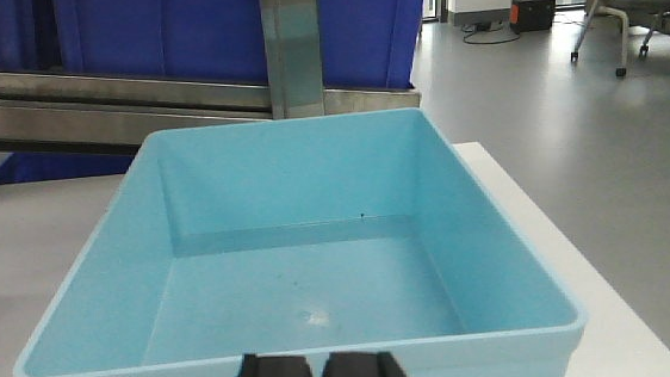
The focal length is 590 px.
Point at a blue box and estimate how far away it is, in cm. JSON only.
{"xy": [311, 238], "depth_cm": 52.0}
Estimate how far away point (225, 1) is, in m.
0.691
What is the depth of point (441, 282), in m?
0.449
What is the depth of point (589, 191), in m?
2.072
